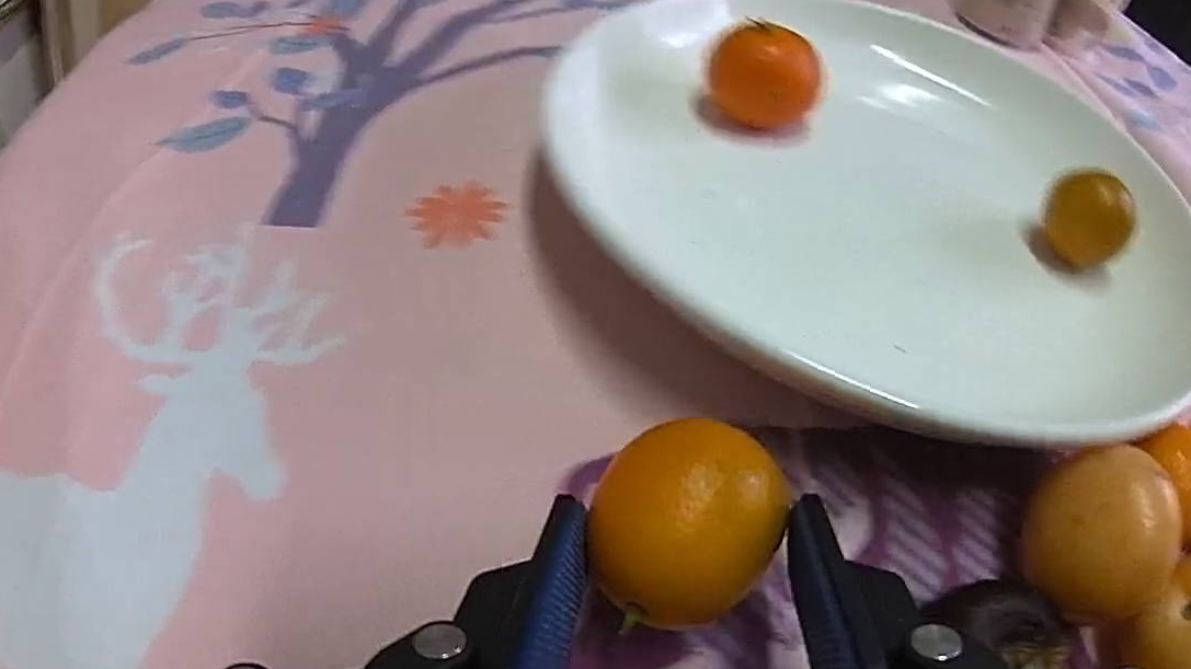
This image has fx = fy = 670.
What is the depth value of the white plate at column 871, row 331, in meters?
Maybe 0.187 m.
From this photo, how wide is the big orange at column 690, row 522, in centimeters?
Best guess: 3.9 cm.
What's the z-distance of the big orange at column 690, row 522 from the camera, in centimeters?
Looks like 10.7 cm.
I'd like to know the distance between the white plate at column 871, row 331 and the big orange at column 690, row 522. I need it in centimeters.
About 10.1 cm.
